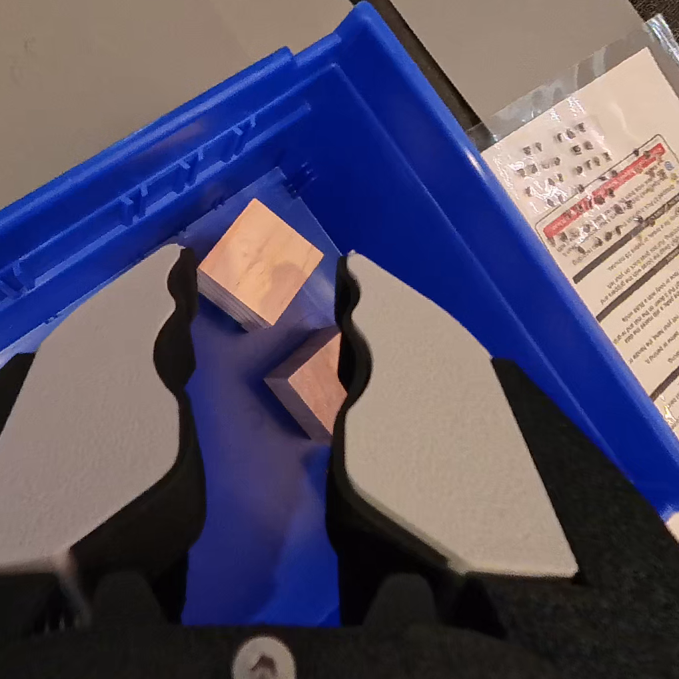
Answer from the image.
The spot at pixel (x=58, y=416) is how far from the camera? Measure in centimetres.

The distance between the lens and the spot at pixel (x=58, y=416) is 7.5 cm.

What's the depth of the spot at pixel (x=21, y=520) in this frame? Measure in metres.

The camera sees the spot at pixel (x=21, y=520) at a depth of 0.062 m.

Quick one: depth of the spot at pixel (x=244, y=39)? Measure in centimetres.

The spot at pixel (x=244, y=39) lies at roughly 26.2 cm from the camera.

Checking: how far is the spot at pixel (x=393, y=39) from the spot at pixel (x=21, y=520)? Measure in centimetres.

Between the spot at pixel (x=393, y=39) and the spot at pixel (x=21, y=520), the distance is 17.5 cm.

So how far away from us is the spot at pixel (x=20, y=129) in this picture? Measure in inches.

From where the picture was taken, the spot at pixel (x=20, y=129) is about 8.5 in away.

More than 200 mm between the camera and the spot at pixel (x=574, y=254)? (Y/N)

Y

